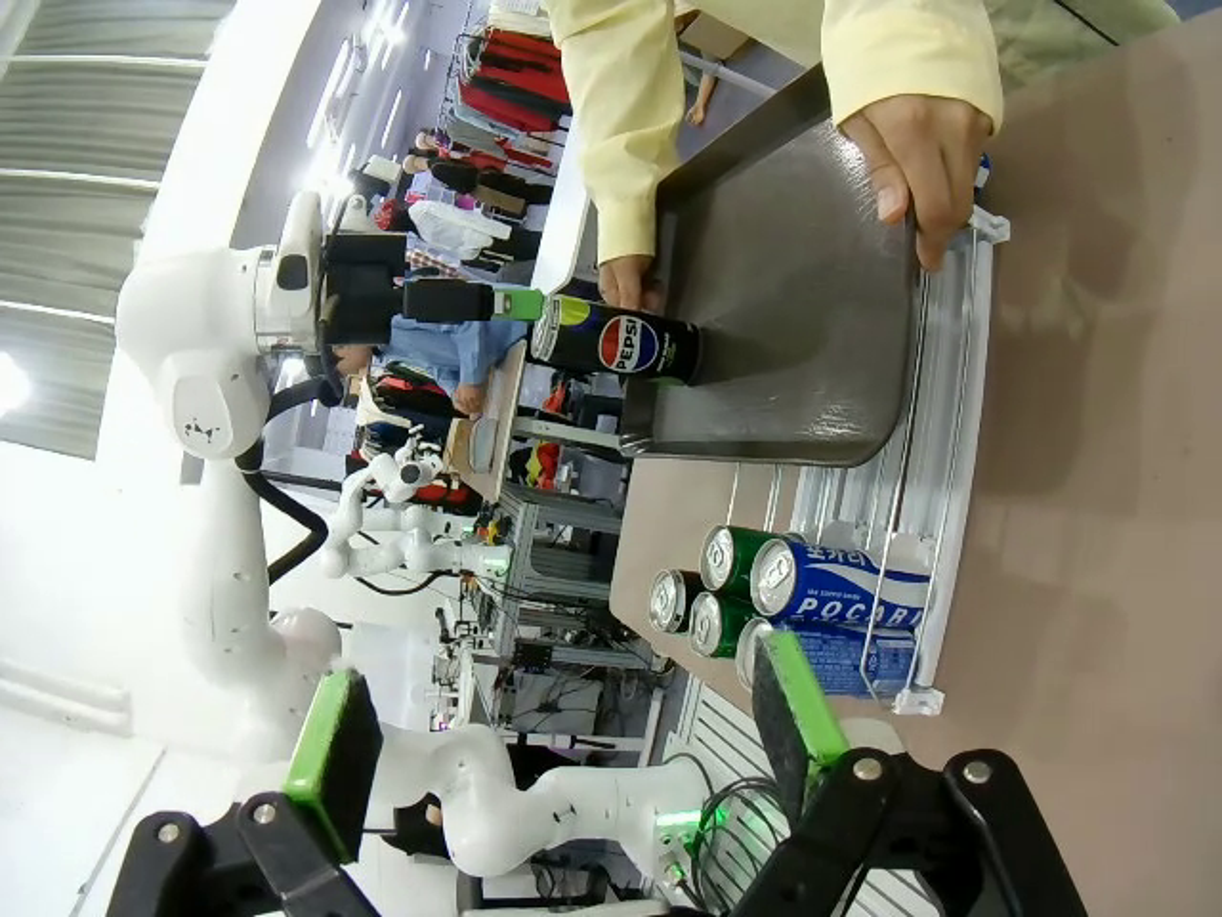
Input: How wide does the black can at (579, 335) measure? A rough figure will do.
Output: 5 cm.
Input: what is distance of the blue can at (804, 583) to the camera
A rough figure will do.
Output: 43 cm.
